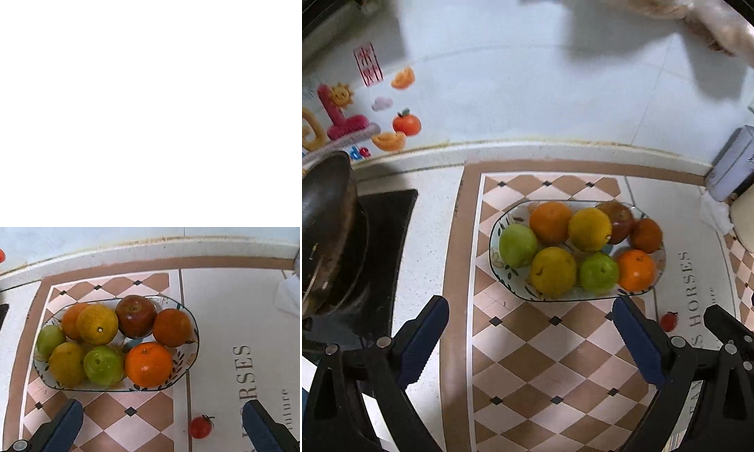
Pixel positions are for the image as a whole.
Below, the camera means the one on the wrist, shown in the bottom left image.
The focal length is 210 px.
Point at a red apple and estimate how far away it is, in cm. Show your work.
Position in the image: (135, 316)
Opposite edges: (127, 337), (142, 296)
Apparent size = sqrt((142 - 127)**2 + (337 - 296)**2) = 44 px
Actual size ~ 6.4 cm
Distance = focal length * actual size / apparent size = 210 * 6.4 / 44 = 30.5 cm
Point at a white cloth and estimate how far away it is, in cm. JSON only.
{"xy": [299, 299], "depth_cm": 33.0}
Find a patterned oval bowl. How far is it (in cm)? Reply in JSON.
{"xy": [187, 362], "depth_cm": 29.2}
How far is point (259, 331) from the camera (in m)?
0.327
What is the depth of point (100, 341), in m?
0.269
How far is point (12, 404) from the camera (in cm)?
30.9
